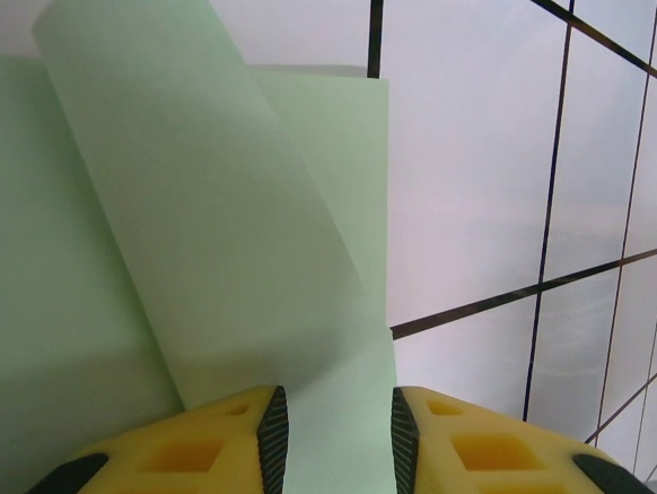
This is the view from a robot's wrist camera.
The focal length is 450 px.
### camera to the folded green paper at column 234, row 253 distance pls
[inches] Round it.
About 4 inches

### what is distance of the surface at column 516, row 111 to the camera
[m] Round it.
About 0.14 meters

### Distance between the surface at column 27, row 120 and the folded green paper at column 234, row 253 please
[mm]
About 42 millimeters

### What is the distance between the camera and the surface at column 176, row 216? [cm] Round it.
About 8 centimeters

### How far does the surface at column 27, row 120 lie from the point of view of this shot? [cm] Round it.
About 6 centimeters

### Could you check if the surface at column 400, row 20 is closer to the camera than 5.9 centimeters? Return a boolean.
False

